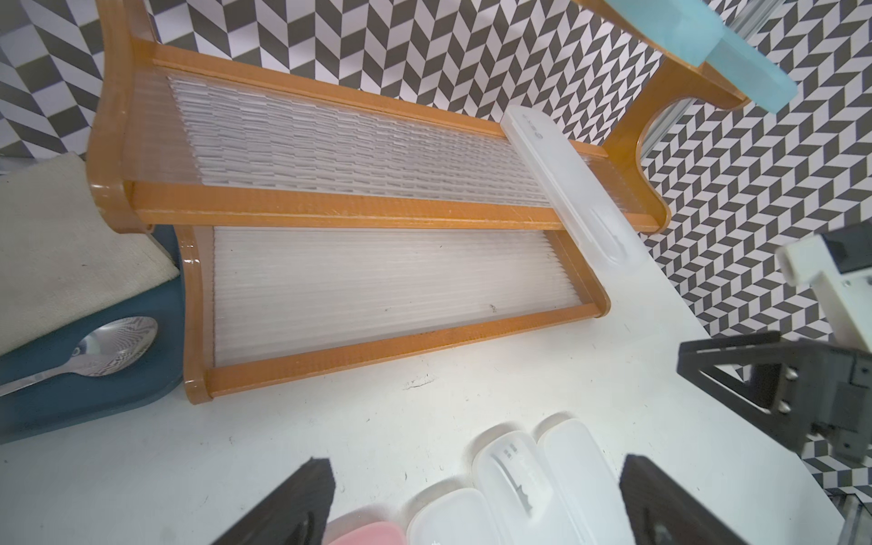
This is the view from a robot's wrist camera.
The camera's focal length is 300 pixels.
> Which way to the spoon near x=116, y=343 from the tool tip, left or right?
left
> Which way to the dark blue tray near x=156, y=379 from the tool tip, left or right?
left
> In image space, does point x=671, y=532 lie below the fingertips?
yes
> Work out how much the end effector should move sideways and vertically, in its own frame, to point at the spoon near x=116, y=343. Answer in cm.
25.6 left; 4.7 down
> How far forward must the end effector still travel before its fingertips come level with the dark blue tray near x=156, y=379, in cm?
11.9
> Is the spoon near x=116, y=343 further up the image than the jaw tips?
yes
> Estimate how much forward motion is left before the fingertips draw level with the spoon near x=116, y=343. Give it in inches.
4.9
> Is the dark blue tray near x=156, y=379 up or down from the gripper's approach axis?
down
